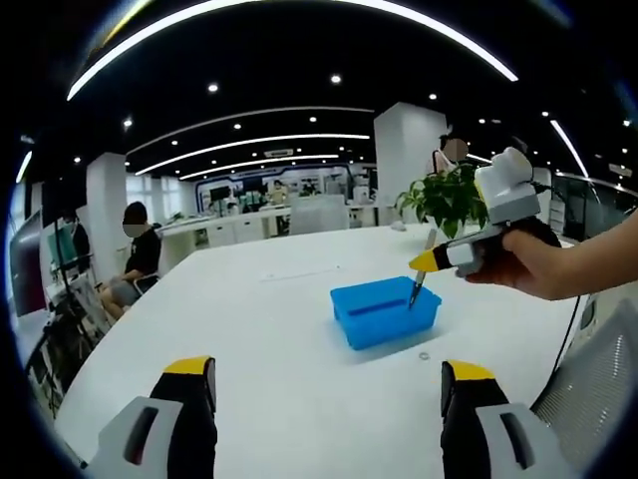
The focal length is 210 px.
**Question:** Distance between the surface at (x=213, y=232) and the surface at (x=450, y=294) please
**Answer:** 267.6 centimeters

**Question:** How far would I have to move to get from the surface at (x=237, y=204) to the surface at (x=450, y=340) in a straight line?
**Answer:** 510.0 centimeters

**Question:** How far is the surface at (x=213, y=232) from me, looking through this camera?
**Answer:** 239.9 centimeters

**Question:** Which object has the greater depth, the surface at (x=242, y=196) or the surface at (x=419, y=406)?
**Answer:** the surface at (x=242, y=196)

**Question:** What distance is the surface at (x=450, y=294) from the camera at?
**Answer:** 43.3 centimeters

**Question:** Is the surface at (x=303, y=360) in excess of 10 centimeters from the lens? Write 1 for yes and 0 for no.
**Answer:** 1

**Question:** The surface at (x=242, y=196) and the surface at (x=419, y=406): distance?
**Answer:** 515.5 centimeters

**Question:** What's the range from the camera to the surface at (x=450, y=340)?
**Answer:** 29.3 centimeters

